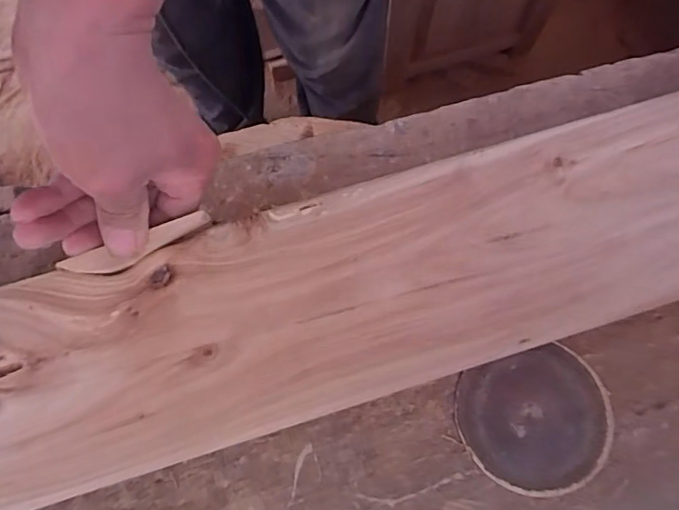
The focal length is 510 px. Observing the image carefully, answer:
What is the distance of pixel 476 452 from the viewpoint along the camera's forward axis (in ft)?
1.055

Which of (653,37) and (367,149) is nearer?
(367,149)

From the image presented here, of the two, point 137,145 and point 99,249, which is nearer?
point 137,145

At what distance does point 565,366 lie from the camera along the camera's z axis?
0.334 metres

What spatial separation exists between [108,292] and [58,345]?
37 mm

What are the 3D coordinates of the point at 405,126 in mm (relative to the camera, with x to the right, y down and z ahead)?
(51, -99, 392)

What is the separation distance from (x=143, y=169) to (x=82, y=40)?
0.190 feet

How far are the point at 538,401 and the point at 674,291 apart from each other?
0.103 meters

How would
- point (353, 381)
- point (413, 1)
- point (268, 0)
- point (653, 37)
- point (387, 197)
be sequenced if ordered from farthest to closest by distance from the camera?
point (653, 37), point (413, 1), point (268, 0), point (387, 197), point (353, 381)

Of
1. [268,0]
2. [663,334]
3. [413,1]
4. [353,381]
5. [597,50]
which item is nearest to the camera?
[353,381]

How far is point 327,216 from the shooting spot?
0.970 ft

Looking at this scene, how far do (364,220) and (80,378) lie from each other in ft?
0.574

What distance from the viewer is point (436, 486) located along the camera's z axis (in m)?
0.318

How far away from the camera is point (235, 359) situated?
0.272m

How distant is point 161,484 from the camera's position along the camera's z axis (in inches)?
12.56

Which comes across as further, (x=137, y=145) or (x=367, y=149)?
(x=367, y=149)

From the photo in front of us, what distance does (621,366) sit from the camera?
335 mm

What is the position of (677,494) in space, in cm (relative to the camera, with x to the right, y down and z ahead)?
(20.4, 14.4, 31.2)

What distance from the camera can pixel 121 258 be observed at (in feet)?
0.904

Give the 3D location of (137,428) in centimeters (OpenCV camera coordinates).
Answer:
(-10.3, 8.8, 26.3)

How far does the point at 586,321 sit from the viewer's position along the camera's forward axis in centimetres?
28.0

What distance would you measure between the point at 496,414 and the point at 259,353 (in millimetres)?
159

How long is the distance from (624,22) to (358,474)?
1.438m
